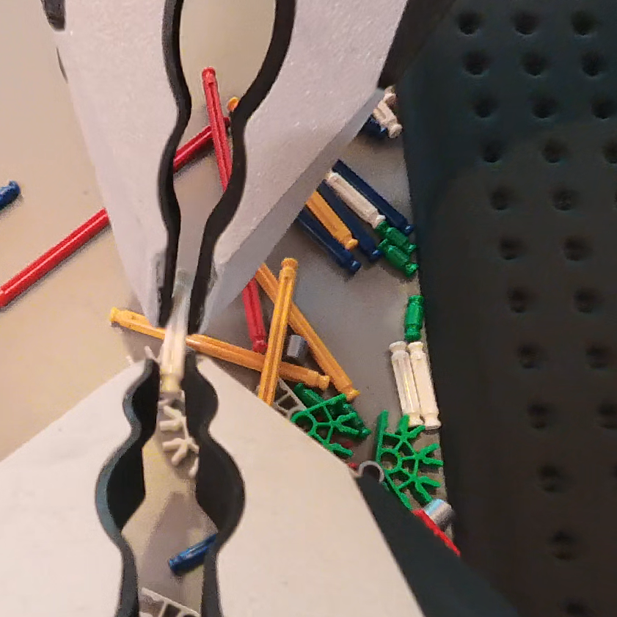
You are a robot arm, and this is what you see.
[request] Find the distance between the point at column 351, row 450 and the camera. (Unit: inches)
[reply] 8.6
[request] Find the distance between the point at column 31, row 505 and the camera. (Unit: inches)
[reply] 3.1
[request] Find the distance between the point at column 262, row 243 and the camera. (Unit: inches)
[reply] 5.4
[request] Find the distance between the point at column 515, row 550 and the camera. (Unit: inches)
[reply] 7.7
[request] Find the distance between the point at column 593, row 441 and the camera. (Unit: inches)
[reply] 8.6
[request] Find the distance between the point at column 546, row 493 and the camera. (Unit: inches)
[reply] 8.1
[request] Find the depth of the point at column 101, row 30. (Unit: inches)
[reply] 4.4
